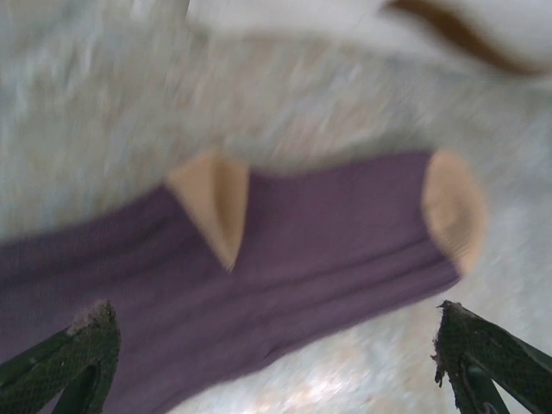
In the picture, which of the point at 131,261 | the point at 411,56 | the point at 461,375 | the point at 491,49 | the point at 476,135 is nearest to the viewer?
the point at 461,375

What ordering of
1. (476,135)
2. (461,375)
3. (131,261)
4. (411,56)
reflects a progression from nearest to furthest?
(461,375) → (131,261) → (411,56) → (476,135)

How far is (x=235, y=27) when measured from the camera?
15.8 cm

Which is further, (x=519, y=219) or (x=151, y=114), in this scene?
(x=519, y=219)

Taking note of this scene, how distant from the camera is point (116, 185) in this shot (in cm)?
14.3

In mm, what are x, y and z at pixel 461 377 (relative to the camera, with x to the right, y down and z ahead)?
(47, 43, 84)

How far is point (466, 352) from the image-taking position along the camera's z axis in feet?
0.27

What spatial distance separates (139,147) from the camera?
147 millimetres

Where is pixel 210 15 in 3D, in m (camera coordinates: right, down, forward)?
(-0.029, -0.086, 0.150)

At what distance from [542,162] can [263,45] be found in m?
0.22

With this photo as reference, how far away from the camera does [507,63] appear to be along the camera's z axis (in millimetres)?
176

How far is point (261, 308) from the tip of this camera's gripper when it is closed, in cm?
5.6

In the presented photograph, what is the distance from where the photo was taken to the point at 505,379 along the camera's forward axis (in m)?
0.07

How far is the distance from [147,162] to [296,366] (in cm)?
12.1

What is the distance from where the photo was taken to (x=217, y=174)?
0.13 m

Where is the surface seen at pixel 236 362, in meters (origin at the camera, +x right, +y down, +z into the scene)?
(-0.017, 0.067, 0.146)

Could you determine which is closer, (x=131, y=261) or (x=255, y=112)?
(x=131, y=261)

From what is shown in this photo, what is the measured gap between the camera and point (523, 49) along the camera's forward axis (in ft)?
0.53

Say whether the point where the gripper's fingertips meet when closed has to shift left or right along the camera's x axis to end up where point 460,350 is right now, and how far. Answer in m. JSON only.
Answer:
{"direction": "right", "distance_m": 0.045}

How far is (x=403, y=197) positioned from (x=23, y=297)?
0.18m

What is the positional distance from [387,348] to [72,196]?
176mm

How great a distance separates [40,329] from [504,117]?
29.1cm

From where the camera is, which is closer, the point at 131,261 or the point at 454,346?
the point at 454,346

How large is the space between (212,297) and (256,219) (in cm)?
3.8

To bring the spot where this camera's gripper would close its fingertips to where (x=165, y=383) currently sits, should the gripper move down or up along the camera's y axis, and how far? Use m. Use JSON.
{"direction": "down", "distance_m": 0.038}

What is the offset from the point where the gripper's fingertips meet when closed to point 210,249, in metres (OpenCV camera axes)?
(-0.028, -0.016, 0.045)

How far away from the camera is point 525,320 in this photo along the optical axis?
23.1cm
